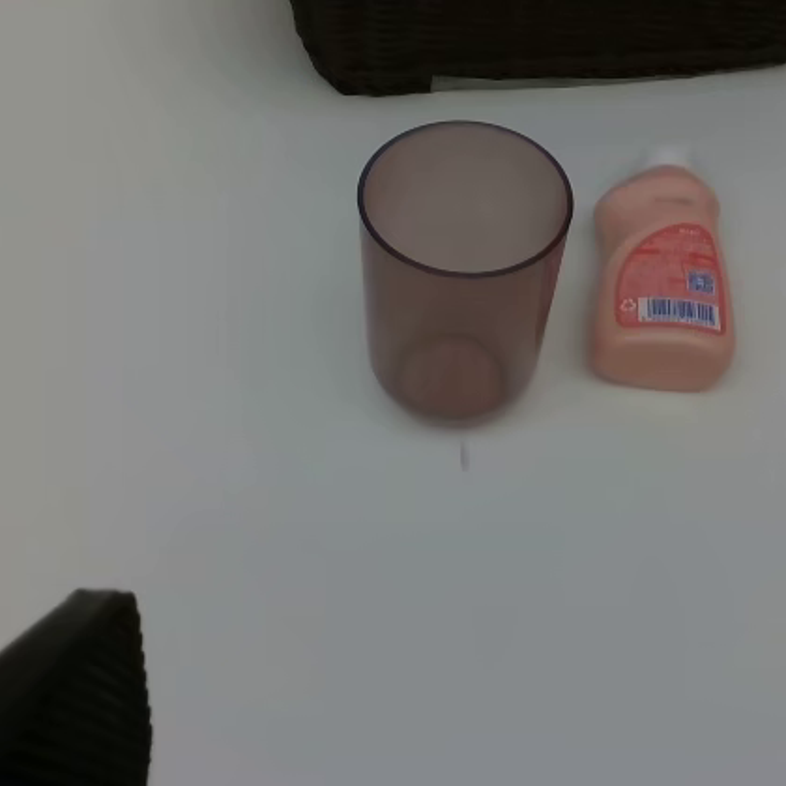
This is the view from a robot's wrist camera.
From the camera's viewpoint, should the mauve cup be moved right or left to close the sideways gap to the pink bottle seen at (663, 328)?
Right
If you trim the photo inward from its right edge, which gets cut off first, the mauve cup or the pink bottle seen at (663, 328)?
The pink bottle
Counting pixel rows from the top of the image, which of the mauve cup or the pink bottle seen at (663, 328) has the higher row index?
The pink bottle
